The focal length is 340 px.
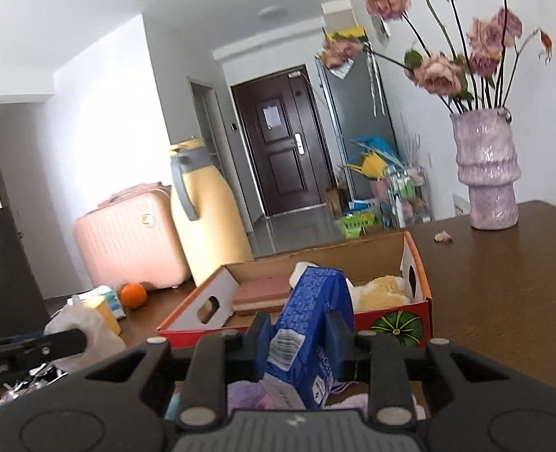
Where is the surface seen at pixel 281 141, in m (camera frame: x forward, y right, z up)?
(4.942, 0.043, 1.276)

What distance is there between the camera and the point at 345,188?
13.585 feet

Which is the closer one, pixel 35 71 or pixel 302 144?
pixel 35 71

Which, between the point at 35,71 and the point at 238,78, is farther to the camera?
the point at 238,78

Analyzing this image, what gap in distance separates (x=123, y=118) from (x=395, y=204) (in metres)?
2.584

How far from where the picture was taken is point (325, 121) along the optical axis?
4.720 metres

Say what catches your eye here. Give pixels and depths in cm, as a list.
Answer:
- brown table (522,296): 34.2 cm
- purple vase (487,174): 53.6 cm
- yellow-white plush (382,290): 36.9 cm
- blue soft pack (308,319): 13.8 cm

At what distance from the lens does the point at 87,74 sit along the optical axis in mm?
2847

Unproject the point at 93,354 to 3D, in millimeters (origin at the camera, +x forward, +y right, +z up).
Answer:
(205, -136, -92)

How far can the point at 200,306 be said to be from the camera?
0.491m

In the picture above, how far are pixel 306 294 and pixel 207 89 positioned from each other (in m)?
4.501

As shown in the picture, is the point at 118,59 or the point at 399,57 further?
the point at 118,59

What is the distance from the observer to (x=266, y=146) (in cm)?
500.4

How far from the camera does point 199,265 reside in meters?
0.678

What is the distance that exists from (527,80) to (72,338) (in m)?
0.929

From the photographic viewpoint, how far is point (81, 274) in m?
3.508

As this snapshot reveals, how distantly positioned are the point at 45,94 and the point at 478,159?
402.4 cm

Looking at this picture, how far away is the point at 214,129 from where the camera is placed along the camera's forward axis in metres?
4.325
